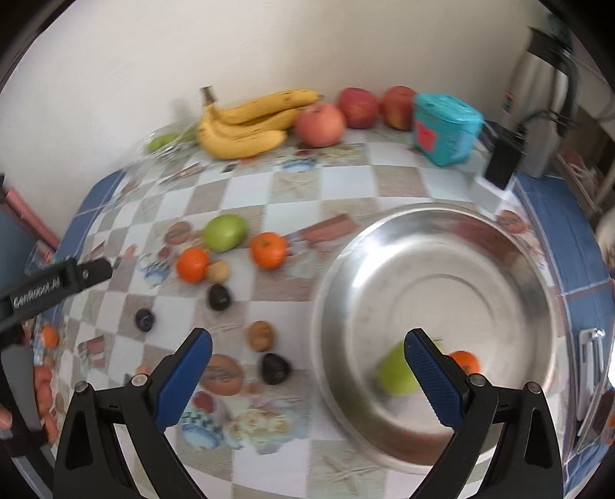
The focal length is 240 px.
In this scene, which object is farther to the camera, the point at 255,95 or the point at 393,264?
the point at 255,95

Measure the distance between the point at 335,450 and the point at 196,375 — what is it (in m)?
0.138

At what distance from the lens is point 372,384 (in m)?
0.167

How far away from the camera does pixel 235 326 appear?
0.702 feet

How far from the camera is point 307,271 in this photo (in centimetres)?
22.9

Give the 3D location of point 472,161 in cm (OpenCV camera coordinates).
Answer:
(25.6, -15.8, 27.0)

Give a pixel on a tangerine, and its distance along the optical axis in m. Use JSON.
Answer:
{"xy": [466, 361], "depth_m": 0.133}

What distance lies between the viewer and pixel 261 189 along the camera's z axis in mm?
296

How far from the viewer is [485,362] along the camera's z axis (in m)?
0.151

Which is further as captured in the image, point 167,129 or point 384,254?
point 167,129

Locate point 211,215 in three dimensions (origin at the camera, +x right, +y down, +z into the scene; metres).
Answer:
(-0.126, -0.065, 0.293)

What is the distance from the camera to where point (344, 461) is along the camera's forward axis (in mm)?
138

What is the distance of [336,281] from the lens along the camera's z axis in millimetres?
191

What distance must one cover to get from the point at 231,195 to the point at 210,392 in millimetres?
244

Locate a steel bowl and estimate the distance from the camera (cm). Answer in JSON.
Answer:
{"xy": [499, 268], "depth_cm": 18.1}

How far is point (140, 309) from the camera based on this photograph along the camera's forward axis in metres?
0.221

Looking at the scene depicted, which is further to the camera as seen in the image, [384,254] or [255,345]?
[384,254]

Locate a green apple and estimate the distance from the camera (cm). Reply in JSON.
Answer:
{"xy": [395, 374], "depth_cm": 14.1}

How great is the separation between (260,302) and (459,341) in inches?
7.46

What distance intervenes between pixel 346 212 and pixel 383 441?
0.734ft

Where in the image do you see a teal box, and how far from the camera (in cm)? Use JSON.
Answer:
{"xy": [446, 128], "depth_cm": 21.6}
